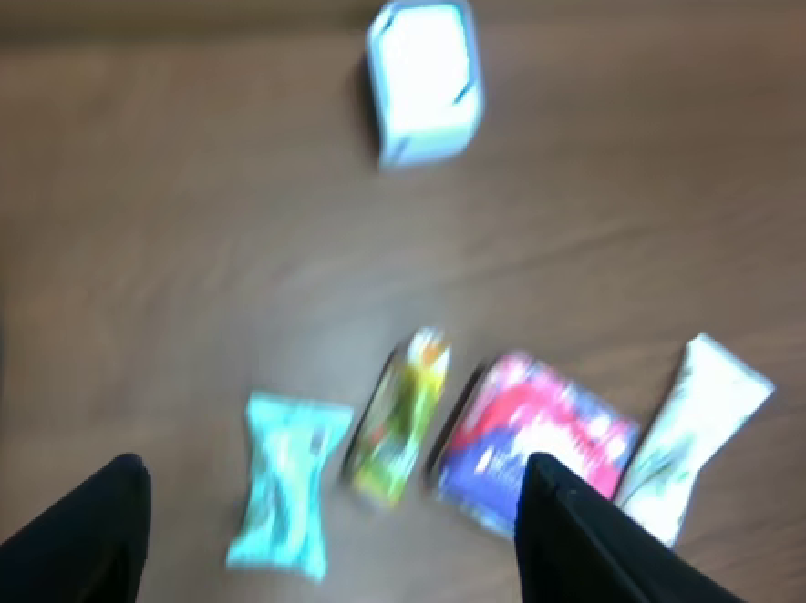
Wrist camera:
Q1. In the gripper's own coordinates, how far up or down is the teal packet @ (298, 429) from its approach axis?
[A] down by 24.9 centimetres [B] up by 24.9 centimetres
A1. [A]

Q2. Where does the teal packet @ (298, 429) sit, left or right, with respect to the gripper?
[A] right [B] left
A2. [B]

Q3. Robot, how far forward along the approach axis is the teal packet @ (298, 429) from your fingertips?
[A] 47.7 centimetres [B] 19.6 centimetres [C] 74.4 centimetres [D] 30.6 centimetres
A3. [D]

